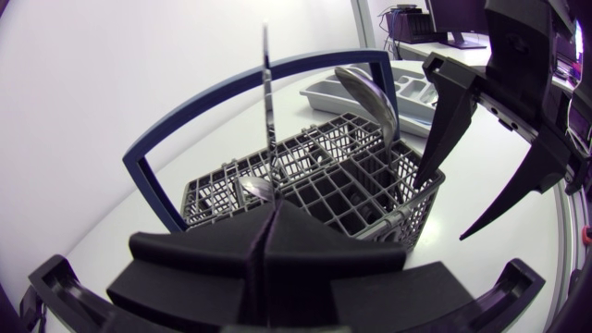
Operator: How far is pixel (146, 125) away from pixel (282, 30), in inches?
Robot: roughly 24.6 inches
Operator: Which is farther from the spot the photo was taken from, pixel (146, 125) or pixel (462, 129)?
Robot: pixel (146, 125)
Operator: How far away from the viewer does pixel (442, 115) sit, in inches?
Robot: roughly 4.3 inches
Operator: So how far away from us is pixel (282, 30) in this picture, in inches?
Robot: roughly 29.8 inches
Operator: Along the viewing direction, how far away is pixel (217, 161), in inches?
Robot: roughly 18.8 inches
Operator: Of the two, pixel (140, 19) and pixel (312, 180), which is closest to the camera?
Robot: pixel (312, 180)
